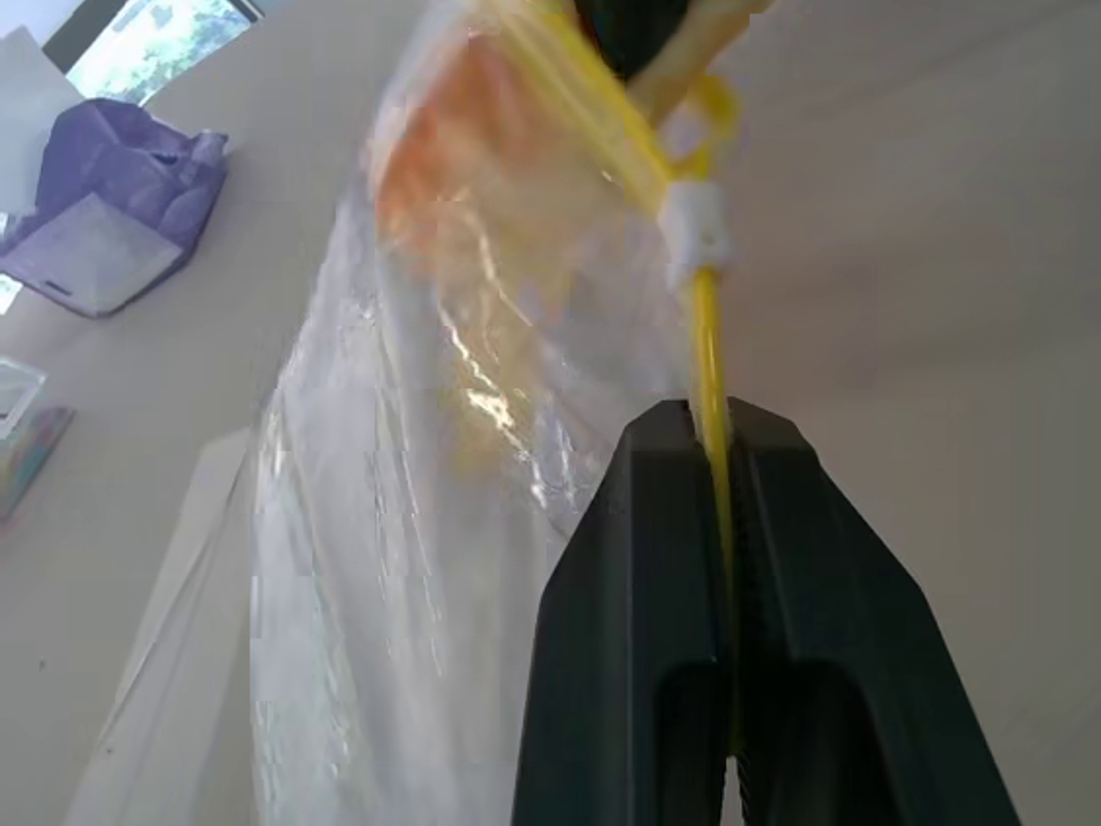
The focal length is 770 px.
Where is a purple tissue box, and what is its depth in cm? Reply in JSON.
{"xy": [127, 192], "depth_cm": 40.9}
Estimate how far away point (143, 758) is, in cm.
22.6
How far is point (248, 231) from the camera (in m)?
0.414
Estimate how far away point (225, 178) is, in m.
0.485
